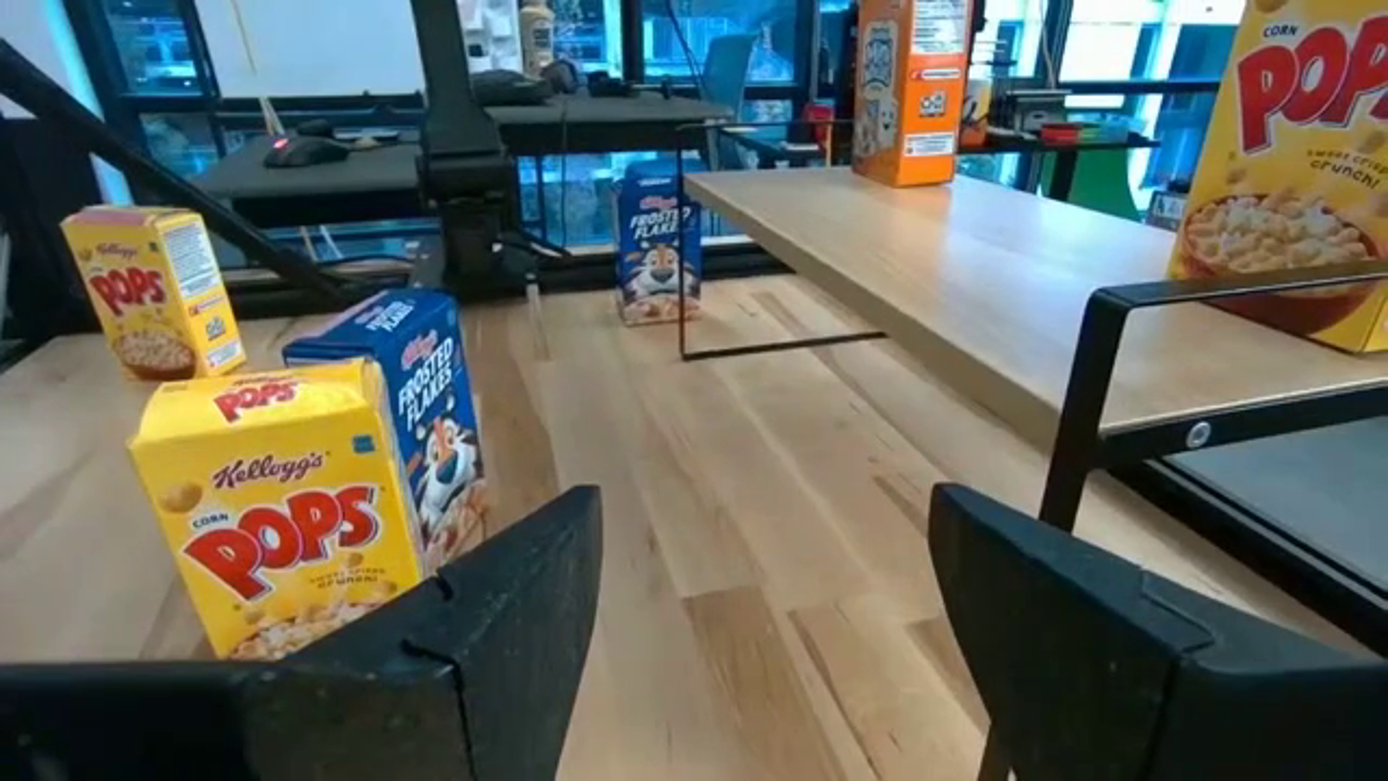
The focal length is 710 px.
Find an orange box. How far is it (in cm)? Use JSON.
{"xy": [914, 31], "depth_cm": 42.0}
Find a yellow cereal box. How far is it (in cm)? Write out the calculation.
Location: (142, 248)
Opposite edges: (98, 313), (215, 267)
Apparent size = sqrt((215 - 98)^2 + (313 - 267)^2) = 126 px
Physical size ≈ 8.8 cm
Distance from the camera = focal length * physical size / apparent size = 710 * 8.8 / 126 = 49.6 cm
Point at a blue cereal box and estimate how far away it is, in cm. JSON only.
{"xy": [397, 328], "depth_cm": 29.8}
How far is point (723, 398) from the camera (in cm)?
51.7
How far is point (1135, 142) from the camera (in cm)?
257.1
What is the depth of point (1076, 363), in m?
0.166
